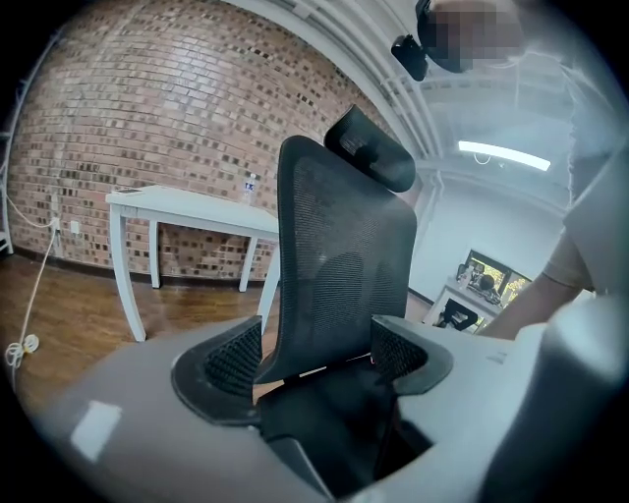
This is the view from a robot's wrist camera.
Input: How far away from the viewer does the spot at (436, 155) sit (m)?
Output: 1.909 m from the camera.
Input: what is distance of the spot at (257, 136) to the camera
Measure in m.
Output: Roughly 0.894 m from the viewpoint.
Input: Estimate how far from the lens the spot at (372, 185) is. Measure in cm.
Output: Approximately 38.9 cm.
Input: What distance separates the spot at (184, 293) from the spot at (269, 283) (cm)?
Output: ~78.4 cm
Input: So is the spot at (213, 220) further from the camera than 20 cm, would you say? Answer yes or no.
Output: Yes
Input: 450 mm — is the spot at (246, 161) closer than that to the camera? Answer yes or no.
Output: No
